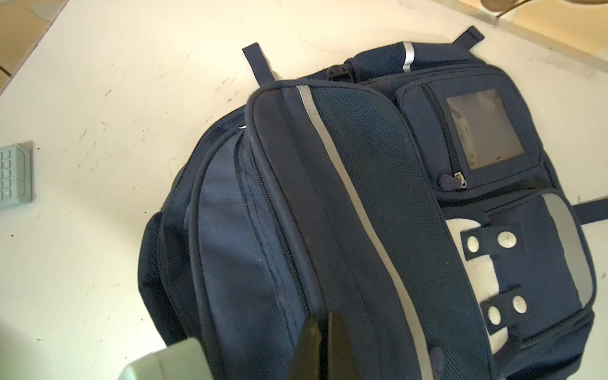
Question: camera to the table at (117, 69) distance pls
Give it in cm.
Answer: 38.6

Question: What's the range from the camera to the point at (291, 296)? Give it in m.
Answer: 0.117

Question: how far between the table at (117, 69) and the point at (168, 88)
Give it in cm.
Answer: 8.8

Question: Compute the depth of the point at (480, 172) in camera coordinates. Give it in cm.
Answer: 25.4

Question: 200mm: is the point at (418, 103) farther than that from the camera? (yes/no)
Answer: Yes.

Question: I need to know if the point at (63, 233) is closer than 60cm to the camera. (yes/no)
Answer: Yes.

